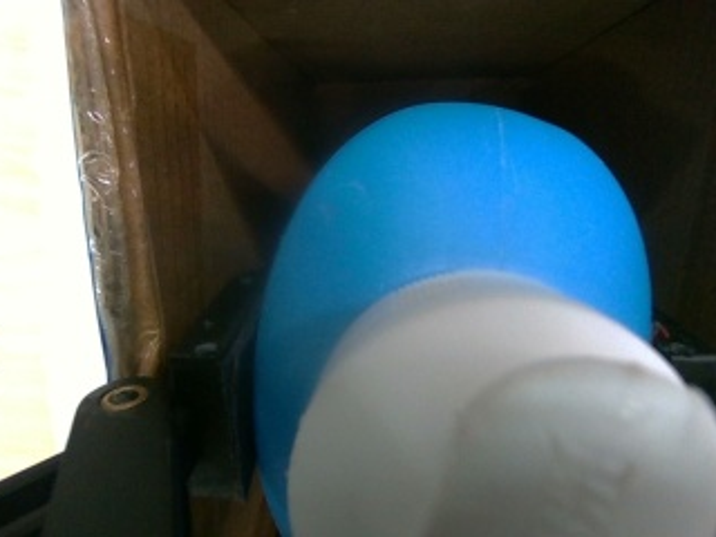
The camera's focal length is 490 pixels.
### Answer this for the image: the point at [222, 479] closer to the camera than the point at [10, 70]? True or false?
True.

### Can you tell how far the point at [66, 269] is from the camera? Give it in meters.
0.252

### distance from camera to the point at [66, 276]? Give it in meters.
0.252

### How far does the point at [1, 316] lie from the point of view of this shot? Give it in meters.
0.268

### Estimate the real-world distance between the point at [1, 316] and the point at [705, 50]. Give it in meters.
0.321

### Estimate depth: the point at [705, 50]. Give it in meters.
0.083

### Camera distance of the point at [14, 455]? Give it in meters.
0.285

